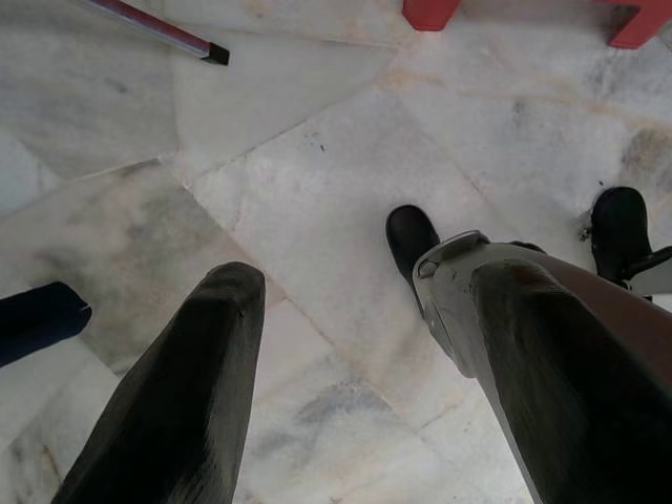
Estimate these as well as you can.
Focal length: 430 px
From the lens, pixel (x=166, y=57) is about 24.7 inches away.
Pixel (x=107, y=44) lies at roughly 24.8 inches from the camera.
The estimated depth of pixel (x=120, y=293) from the camera is 26.8 inches.
Taking depth into account, pixel (x=245, y=69) and pixel (x=166, y=57) are 4.7 inches apart.
Taking depth into account, pixel (x=120, y=293) and pixel (x=249, y=194) are 10.4 inches apart.
In camera coordinates, pixel (x=249, y=194) has a depth of 25.4 inches.
Relative to the camera, pixel (x=245, y=69) sits at a depth of 24.5 inches.
The direct distance between pixel (x=342, y=475) and pixel (x=107, y=44) works out to 29.9 inches.
